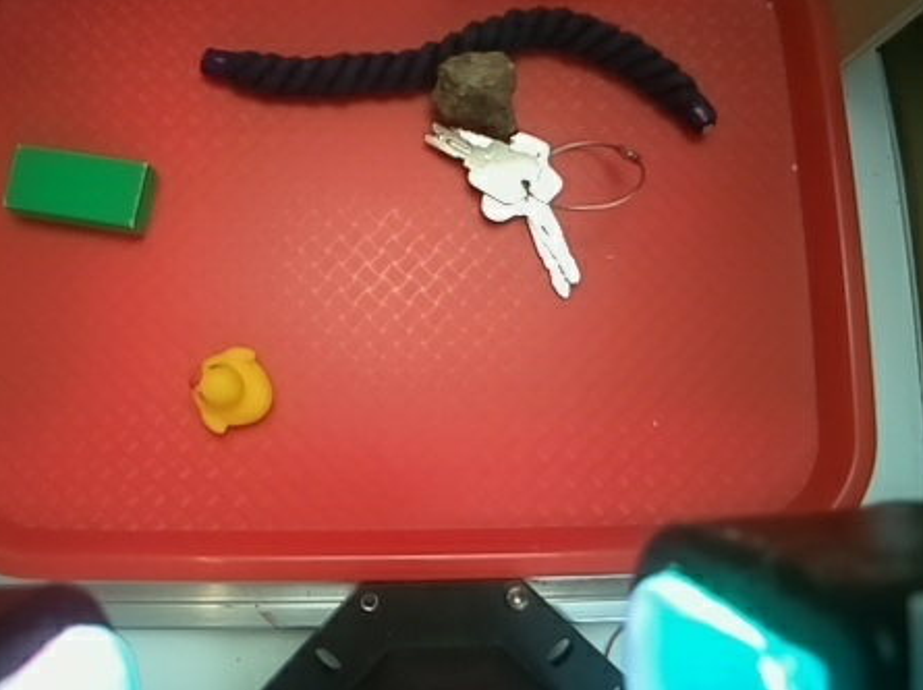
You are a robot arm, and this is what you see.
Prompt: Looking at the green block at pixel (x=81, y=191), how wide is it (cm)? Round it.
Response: I'd estimate 3 cm.

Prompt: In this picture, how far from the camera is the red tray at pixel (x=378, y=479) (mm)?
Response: 286 mm, roughly.

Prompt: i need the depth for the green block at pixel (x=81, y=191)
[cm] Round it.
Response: 28 cm or so.

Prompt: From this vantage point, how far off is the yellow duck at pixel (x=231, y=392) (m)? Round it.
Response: Estimated at 0.26 m.

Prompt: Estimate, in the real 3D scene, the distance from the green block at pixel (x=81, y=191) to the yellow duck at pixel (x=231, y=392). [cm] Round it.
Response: Around 11 cm, point to point.

